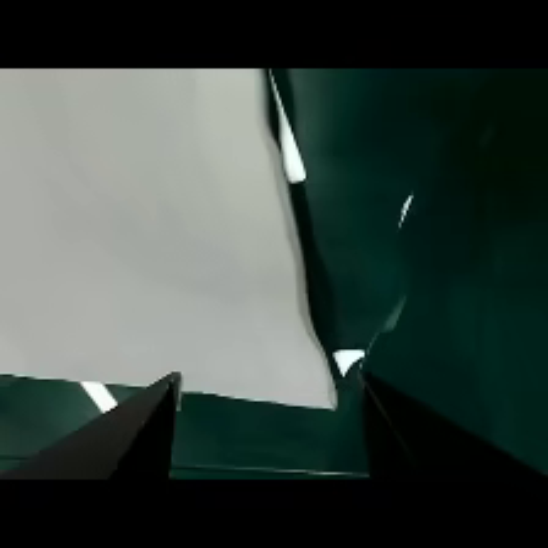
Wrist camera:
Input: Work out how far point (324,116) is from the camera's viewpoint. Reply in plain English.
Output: I'd estimate 0.178 m.
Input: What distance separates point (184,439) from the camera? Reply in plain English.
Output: That's 0.316 m.
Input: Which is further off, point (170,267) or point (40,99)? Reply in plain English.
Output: Point (170,267).
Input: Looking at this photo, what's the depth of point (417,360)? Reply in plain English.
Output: Maybe 0.231 m.
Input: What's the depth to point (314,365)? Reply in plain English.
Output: The camera is 0.249 m from point (314,365).
